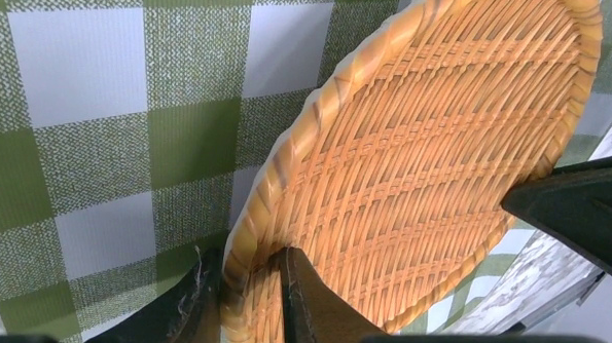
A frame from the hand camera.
Q: Would the left arm have the shorter reach to the green-and-white checked cloth at (115, 67), if arms stood at the photo's left and right edges? Format: JSON
A: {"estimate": "yes"}
Q: Which side edge of the frame is the green-and-white checked cloth at (115, 67) farthest from: left or right? Format: JSON
A: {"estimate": "right"}
